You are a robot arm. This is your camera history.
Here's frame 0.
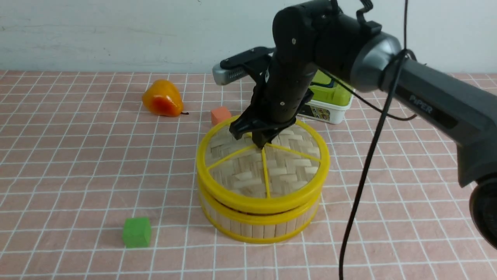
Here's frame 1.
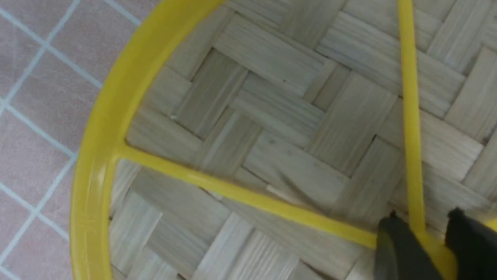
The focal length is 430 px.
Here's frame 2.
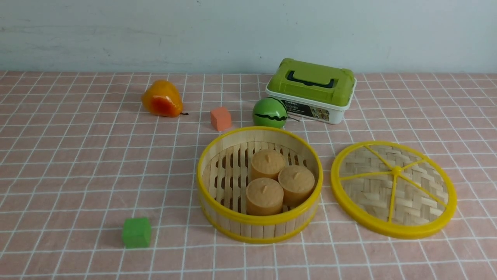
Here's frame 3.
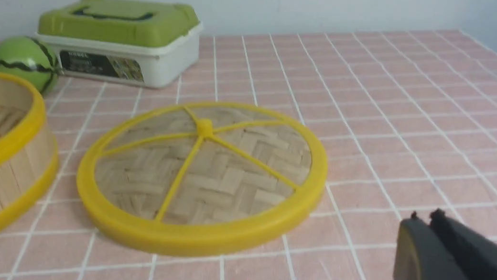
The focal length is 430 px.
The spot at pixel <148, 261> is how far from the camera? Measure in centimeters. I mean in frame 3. 31.2
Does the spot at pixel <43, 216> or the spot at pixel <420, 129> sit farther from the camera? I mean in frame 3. spot at pixel <420, 129>
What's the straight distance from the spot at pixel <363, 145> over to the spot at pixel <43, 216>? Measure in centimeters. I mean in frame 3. 30.1
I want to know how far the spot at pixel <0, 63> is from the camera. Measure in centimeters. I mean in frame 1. 24.8
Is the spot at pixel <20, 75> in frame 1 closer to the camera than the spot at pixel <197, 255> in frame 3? yes
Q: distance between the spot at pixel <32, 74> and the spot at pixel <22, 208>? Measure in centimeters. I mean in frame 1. 7.6
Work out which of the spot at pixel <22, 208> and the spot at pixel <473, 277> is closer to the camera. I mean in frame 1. spot at pixel <473, 277>
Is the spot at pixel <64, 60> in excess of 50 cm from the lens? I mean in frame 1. no
